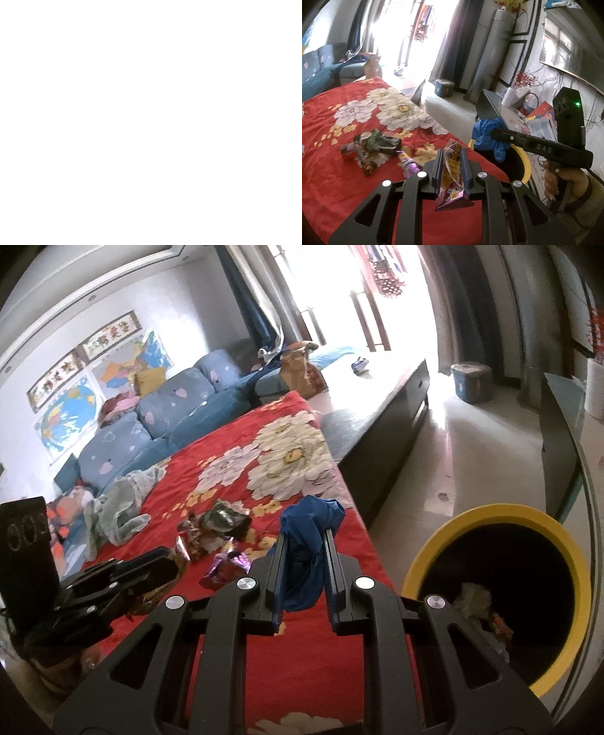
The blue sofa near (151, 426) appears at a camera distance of 217.9 cm.
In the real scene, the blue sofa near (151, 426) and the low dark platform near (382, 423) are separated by 247.0 cm, point to point.
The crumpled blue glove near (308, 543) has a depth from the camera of 10.6 cm.
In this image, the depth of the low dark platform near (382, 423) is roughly 77.2 cm.
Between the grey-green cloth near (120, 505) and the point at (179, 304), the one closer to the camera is the grey-green cloth near (120, 505).
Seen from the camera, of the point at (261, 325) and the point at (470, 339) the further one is the point at (261, 325).
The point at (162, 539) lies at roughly 37.4 cm from the camera.
